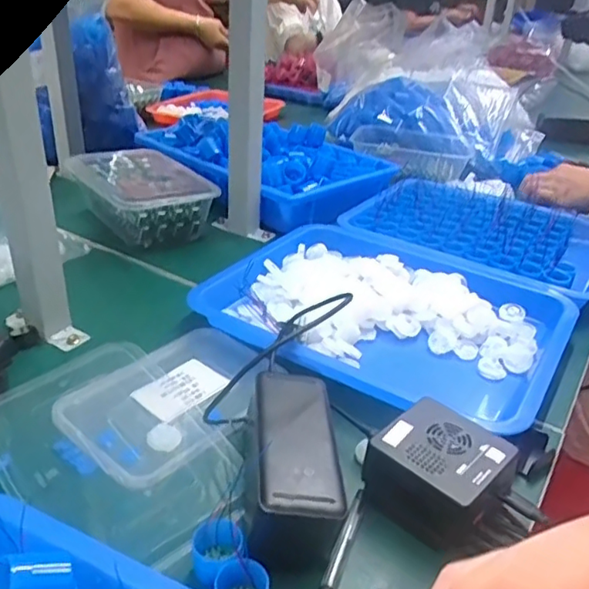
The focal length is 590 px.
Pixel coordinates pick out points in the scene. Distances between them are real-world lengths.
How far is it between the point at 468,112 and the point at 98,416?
0.865 metres

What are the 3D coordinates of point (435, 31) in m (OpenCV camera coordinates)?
(0.305, -0.571, 1.271)

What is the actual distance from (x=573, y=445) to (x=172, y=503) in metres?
0.738

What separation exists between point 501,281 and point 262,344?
0.929ft

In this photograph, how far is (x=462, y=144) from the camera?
3.393 feet

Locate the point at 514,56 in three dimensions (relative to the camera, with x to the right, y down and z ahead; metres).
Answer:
(0.734, -0.793, 1.952)

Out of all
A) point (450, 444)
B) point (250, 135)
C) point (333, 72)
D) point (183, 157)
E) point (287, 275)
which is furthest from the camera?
point (333, 72)

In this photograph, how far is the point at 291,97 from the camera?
1.475 metres

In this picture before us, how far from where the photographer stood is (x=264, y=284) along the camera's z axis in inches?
24.65

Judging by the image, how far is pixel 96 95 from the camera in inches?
35.44

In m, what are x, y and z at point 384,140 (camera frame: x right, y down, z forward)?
(0.160, -0.275, 1.046)

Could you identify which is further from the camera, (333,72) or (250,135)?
(333,72)

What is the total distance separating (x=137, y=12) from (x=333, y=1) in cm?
96.4

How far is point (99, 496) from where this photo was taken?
1.297 ft

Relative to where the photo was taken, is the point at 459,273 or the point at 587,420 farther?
the point at 587,420

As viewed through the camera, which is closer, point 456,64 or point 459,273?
point 459,273

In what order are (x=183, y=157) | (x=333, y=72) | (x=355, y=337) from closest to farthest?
(x=355, y=337) → (x=183, y=157) → (x=333, y=72)

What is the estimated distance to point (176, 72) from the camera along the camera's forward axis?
1624 millimetres

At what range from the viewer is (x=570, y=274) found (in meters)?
0.647

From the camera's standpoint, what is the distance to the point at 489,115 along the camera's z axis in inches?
41.04

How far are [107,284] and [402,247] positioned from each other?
349mm

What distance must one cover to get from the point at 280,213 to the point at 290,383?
1.243 ft

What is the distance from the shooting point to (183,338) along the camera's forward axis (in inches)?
22.12
